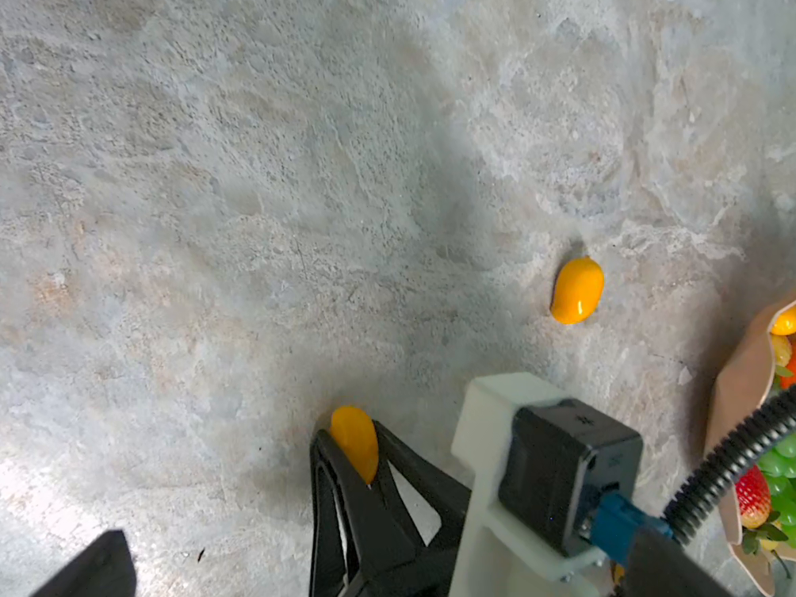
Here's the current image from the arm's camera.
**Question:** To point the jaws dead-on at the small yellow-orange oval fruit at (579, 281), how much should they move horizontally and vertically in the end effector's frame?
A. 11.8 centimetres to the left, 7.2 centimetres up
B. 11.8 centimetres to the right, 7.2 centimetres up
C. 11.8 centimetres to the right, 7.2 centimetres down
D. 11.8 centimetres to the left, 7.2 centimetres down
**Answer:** C. 11.8 centimetres to the right, 7.2 centimetres down

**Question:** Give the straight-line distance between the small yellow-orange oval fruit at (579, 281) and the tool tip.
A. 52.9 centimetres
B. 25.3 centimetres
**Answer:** B. 25.3 centimetres

